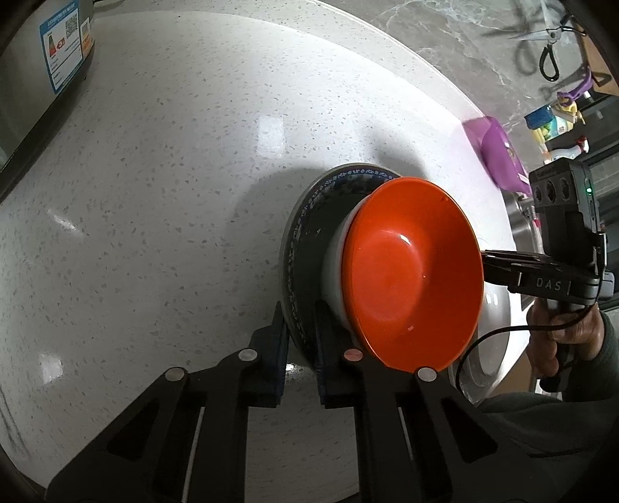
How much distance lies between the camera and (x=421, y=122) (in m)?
0.32

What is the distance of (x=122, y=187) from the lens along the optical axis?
5.49 inches

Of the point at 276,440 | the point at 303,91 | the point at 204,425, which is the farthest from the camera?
the point at 303,91

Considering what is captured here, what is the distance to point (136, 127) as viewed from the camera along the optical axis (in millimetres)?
144

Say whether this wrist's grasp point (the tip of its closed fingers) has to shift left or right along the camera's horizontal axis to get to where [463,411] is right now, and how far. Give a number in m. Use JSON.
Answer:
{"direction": "right", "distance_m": 0.048}

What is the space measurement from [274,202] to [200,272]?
0.275ft

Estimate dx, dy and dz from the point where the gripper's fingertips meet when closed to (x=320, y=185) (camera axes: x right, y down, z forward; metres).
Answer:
(0.008, -0.073, 0.007)

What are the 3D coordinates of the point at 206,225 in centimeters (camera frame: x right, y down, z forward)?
(-7.8, -1.9, 17.0)

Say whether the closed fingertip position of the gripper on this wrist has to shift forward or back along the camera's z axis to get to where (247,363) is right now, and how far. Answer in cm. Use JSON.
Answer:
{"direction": "back", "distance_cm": 5.7}

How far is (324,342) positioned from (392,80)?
41.0 centimetres

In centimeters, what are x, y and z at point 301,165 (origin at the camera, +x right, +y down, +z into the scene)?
(-0.5, -7.9, 21.3)

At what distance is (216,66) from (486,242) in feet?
1.74

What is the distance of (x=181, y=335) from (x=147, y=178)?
12.5 centimetres

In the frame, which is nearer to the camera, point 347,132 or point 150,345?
point 150,345

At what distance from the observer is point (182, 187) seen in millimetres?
163

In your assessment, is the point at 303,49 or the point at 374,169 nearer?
the point at 374,169

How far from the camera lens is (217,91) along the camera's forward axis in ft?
0.59

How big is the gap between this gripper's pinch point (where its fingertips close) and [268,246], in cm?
7.9

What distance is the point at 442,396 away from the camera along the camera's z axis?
0.06 metres

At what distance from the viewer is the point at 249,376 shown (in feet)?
0.24

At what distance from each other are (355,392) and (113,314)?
172 mm

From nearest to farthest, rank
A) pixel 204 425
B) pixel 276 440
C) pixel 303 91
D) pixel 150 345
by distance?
pixel 204 425 < pixel 150 345 < pixel 276 440 < pixel 303 91

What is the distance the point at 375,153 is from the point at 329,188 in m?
0.15

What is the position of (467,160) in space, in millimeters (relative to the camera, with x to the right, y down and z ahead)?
(339, -189, 392)

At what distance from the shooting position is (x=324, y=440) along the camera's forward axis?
185mm

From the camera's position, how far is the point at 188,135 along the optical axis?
167mm

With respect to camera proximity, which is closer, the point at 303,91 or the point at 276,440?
the point at 276,440
